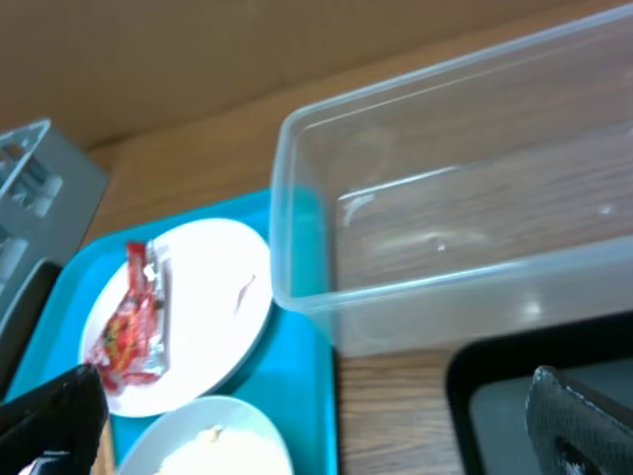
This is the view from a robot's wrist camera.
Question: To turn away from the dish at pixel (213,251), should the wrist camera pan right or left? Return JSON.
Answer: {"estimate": "right"}

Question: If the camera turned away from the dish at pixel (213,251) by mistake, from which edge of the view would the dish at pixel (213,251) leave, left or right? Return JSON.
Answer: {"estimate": "left"}

